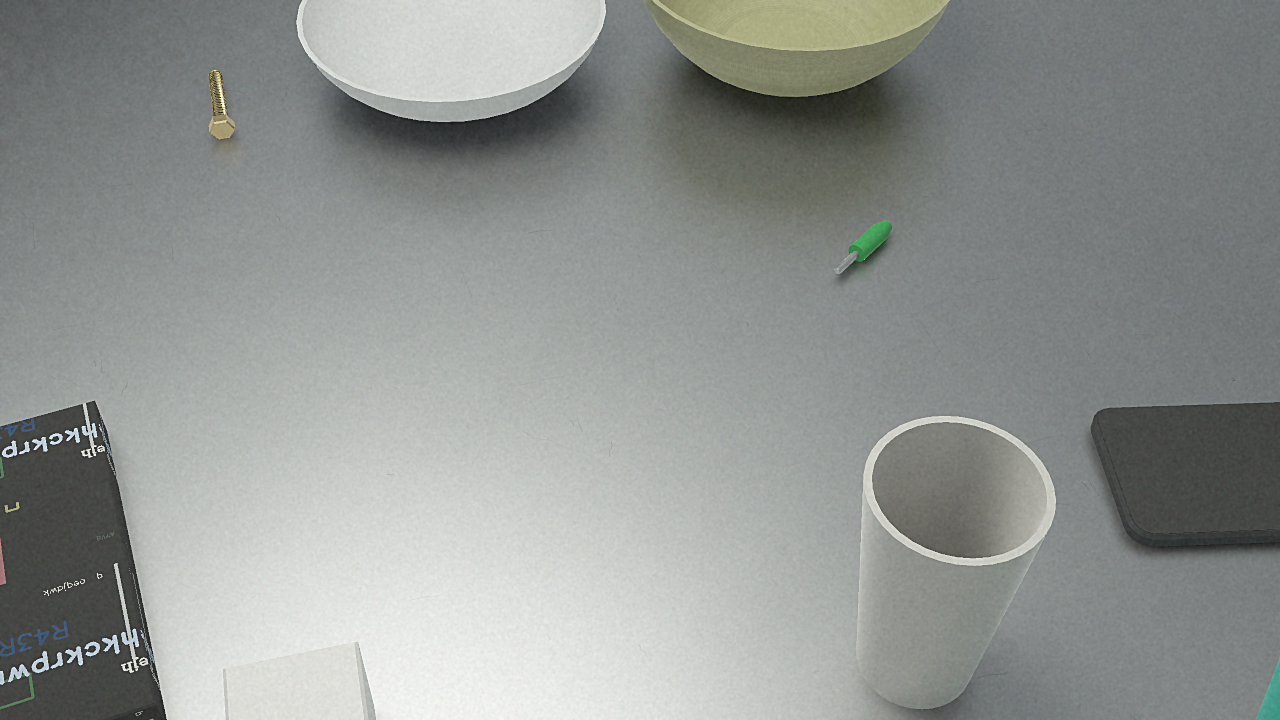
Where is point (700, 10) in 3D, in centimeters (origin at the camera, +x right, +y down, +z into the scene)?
(3.7, -21.6, 89.0)

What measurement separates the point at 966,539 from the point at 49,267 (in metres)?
0.484

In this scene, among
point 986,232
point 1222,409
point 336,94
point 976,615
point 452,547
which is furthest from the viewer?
point 336,94

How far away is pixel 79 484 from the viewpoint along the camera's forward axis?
0.618m

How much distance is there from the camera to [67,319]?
71.9cm

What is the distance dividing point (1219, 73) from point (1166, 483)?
0.342m

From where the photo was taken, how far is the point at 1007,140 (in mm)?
822

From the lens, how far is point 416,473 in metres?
0.652

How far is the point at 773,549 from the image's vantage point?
624 millimetres

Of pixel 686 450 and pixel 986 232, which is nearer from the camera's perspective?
pixel 686 450

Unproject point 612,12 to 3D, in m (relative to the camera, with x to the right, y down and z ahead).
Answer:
(-0.017, -0.219, 0.910)

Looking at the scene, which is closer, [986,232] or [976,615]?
[976,615]

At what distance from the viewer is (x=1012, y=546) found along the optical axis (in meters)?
0.536

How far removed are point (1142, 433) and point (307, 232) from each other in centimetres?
43.2

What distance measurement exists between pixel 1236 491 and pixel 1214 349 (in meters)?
0.097

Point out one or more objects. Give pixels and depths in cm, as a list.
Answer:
- bowl [448,51]: 87.3 cm
- cup [951,513]: 55.7 cm

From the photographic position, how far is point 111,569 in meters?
0.588

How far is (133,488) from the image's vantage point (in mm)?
646
